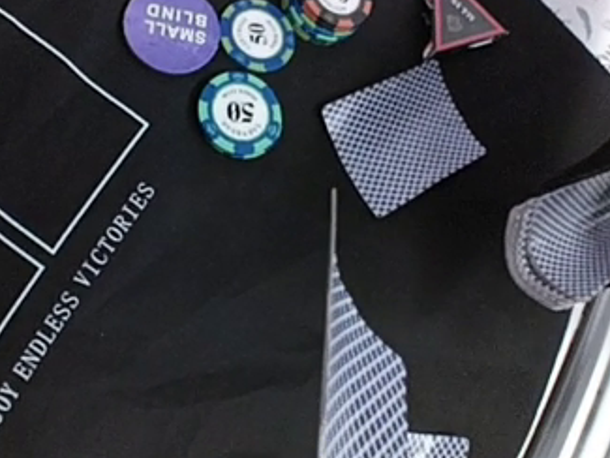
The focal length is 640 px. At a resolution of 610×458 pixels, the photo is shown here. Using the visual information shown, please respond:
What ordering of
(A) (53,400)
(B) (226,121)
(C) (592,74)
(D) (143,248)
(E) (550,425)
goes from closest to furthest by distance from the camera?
(A) (53,400)
(D) (143,248)
(B) (226,121)
(E) (550,425)
(C) (592,74)

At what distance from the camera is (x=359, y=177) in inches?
12.33

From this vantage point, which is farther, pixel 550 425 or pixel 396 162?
pixel 550 425

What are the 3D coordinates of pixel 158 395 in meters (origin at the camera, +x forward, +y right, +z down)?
(0.255, -0.060, 0.069)

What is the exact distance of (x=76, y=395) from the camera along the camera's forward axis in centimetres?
24.1

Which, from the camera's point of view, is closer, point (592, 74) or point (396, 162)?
point (396, 162)

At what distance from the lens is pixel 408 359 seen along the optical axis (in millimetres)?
307

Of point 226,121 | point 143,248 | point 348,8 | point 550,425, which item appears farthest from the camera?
point 550,425

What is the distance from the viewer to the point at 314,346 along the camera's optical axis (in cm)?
28.9

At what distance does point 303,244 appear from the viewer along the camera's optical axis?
0.295 meters

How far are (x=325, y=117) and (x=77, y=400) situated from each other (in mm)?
173

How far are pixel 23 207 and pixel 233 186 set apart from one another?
93mm

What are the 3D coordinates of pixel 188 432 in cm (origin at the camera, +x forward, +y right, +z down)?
(25.7, -4.9, 8.6)

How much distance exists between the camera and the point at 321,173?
0.305m

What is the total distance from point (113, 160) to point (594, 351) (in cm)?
30.2

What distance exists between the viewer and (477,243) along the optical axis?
0.338 meters

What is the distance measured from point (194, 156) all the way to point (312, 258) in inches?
2.80

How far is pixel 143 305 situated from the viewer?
25.9 cm

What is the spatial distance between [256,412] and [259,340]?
32 millimetres

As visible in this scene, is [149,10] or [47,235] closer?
[47,235]

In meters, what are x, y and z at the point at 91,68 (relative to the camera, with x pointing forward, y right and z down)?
(0.265, -0.095, -0.069)

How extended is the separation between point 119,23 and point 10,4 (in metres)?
0.052

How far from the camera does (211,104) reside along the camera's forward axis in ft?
0.923
